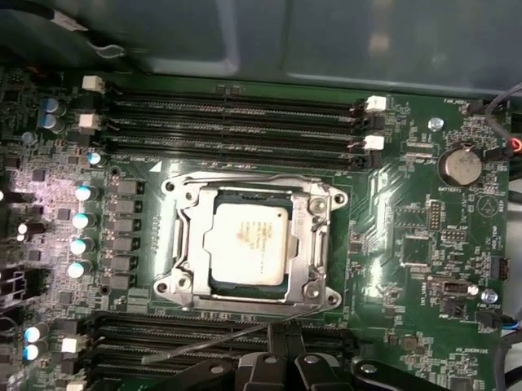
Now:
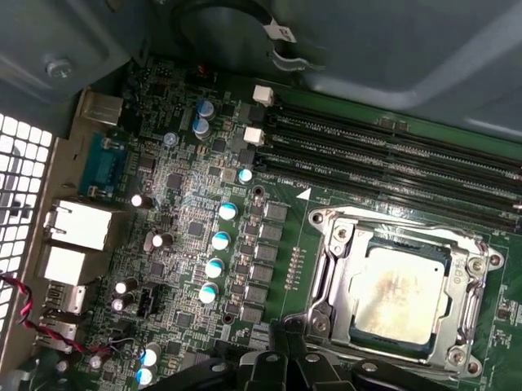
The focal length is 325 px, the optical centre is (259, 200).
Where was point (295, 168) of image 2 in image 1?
[144, 145]
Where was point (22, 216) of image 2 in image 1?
out of view
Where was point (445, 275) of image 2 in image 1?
[289, 219]
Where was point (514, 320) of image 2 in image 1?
[366, 251]
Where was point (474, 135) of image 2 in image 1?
[304, 88]
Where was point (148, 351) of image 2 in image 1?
[31, 328]
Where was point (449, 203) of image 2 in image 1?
[289, 153]
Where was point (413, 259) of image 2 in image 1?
[257, 209]
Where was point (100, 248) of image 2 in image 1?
out of view
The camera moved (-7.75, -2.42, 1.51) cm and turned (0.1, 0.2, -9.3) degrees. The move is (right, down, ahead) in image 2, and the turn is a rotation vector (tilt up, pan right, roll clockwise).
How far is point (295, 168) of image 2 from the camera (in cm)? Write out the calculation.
In image 1: (144, 145)
Lens distortion: small
Without the rotation = (144, 145) rotated by (-0.1, -0.2, 9.3) degrees = (153, 128)
Shift in x = 153 - 295 = -142 px
Pixels from centre = 153 - 259 = -106 px
Depth = (focal length · move right - pixels from centre · move ahead) / shift = (325 · (-7.75) - (-106) · 1.51) / (-142) = (-2518.75 - (-160.06)) / (-142) = -2358.69 / (-142) = 16.6 cm
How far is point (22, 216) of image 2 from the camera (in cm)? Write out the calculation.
In image 1: out of view, so can't triangulate
Depth ≈ 12.1 cm
